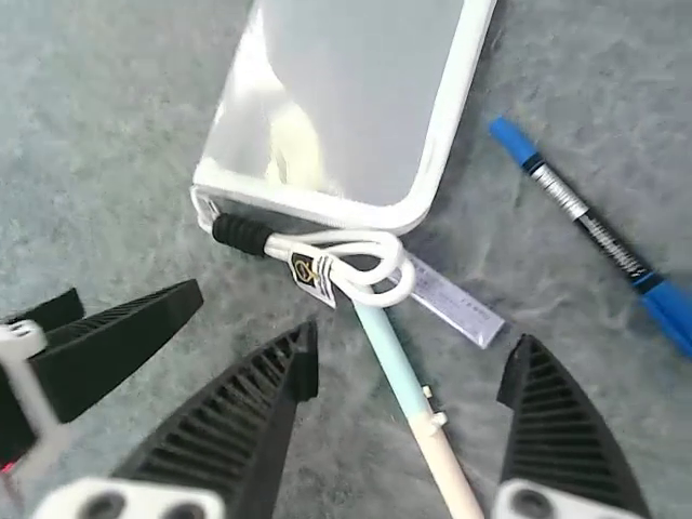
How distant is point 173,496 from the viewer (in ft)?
0.24

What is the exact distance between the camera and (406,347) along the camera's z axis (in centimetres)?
23.1

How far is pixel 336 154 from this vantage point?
0.868 feet

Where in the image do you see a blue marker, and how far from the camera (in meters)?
(584, 222), 0.218 meters

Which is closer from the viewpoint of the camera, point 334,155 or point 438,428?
point 438,428

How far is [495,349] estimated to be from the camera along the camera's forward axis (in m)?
0.22

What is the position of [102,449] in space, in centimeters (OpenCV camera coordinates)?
(-14.0, 10.4, 26.9)

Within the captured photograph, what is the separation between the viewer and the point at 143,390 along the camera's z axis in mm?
269

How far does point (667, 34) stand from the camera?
0.23 meters

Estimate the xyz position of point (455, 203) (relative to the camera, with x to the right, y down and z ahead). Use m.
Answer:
(0.049, -0.028, 0.239)

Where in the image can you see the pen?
(406, 384)

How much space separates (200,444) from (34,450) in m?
0.09

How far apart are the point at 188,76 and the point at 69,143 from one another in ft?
0.32

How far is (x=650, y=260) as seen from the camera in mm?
210

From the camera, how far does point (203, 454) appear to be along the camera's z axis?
8.4 cm

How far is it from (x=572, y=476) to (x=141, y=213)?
0.28m

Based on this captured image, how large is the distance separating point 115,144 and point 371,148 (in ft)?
0.56

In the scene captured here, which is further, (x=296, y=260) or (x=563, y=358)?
(x=296, y=260)

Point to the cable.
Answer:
[368, 260]

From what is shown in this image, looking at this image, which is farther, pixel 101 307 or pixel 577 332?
pixel 101 307
